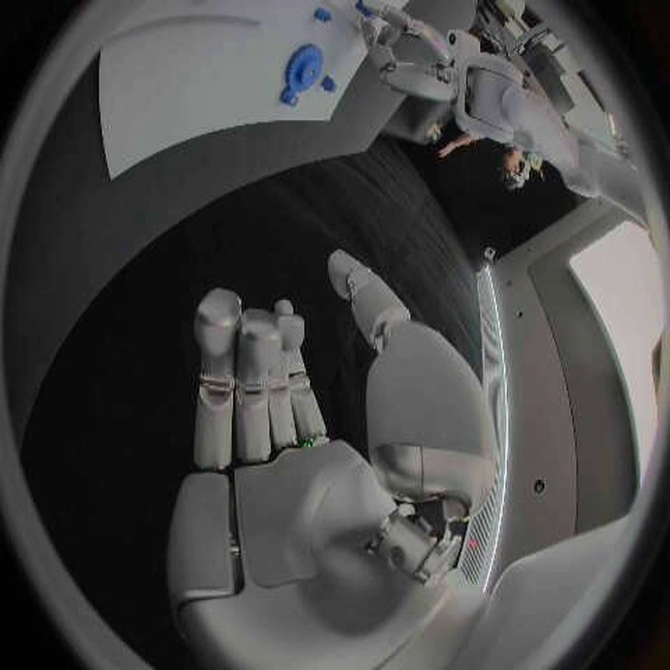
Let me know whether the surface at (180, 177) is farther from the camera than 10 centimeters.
Yes
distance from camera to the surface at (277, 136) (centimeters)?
About 24.9 centimeters
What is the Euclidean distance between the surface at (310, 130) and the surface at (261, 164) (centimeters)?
About 12.5 centimeters
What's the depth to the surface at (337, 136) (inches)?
About 15.7 inches
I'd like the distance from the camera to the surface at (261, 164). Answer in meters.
About 0.280 meters
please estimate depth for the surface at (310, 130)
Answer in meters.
About 0.303 meters
